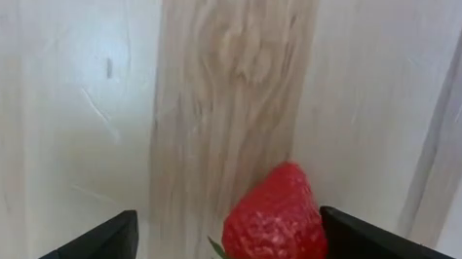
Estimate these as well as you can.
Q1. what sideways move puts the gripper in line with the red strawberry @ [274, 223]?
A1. Best guess: 11mm to the right.

